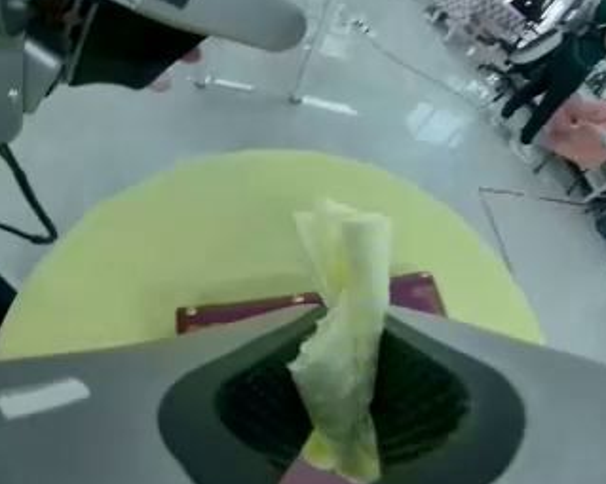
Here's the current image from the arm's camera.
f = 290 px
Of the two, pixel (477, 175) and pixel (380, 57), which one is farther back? pixel (380, 57)
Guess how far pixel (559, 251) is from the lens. 1.55 metres
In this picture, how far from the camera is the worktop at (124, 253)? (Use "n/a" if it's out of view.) 0.25 metres
